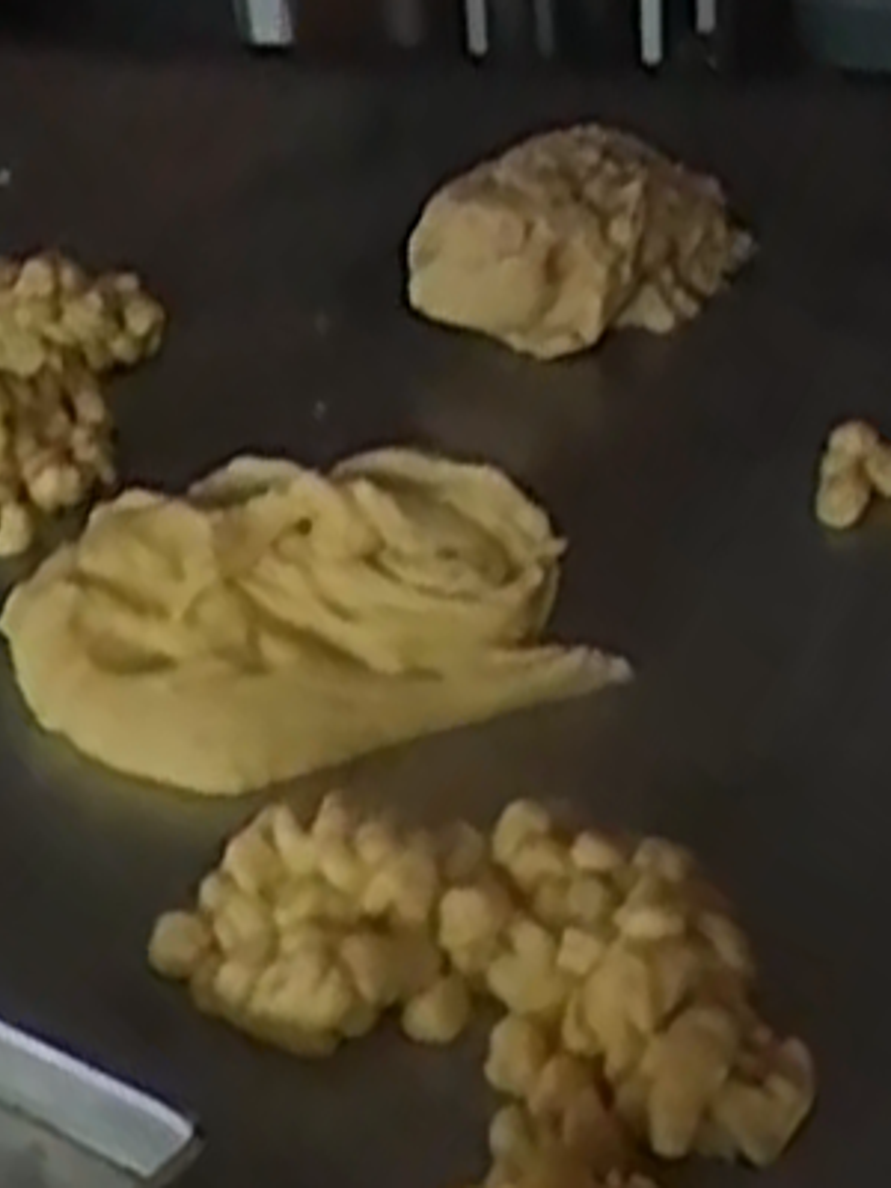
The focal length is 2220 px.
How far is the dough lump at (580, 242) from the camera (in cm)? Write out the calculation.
Opposite edges: (406, 279), (727, 203)
Actual span ~ 17.8 cm
Span in the image = sqrt((727 - 406)**2 + (279 - 203)**2) = 330 px
Depth = focal length * actual span / span in the image = 2220 * 17.8 / 330 = 119.7 cm
